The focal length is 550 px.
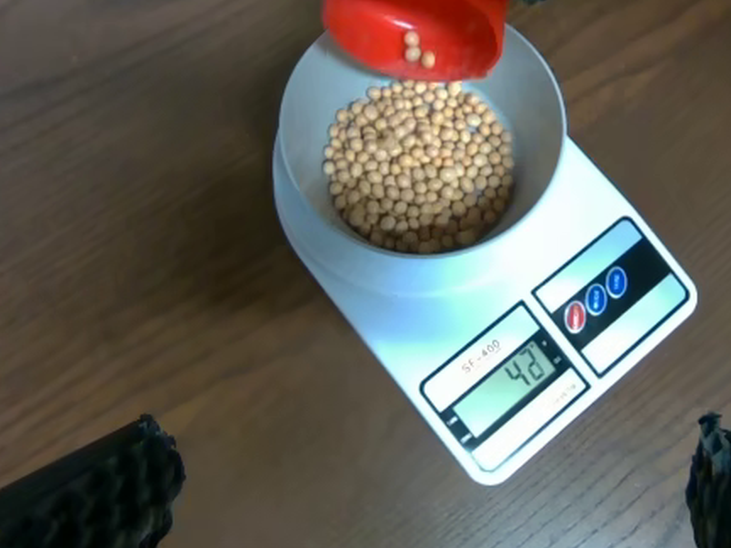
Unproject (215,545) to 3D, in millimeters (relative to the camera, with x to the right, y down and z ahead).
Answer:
(-71, 131, 276)

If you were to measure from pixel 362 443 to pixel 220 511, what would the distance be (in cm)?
7.5

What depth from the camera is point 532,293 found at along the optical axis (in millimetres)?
269

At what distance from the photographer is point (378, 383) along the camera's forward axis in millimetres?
286

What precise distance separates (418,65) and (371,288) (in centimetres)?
9.3

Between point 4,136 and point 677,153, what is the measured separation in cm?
38.8

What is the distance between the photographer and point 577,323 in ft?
0.87

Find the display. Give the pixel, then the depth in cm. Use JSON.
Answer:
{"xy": [518, 372], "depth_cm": 26.3}

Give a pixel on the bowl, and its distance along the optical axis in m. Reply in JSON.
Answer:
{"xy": [545, 122], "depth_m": 0.236}

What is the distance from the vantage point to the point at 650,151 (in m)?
0.30

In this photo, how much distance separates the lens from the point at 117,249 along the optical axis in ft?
1.04

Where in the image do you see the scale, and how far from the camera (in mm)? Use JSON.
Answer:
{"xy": [393, 328], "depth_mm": 268}

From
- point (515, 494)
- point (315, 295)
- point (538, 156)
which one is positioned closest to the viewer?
point (538, 156)

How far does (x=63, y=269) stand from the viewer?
317mm

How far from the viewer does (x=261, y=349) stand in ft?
0.97

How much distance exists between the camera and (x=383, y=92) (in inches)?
10.64

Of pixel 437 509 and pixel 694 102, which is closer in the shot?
pixel 437 509

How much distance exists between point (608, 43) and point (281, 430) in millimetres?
294

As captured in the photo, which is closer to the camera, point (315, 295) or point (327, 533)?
point (327, 533)

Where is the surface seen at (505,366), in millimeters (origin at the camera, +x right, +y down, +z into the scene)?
(69, 45, 264)
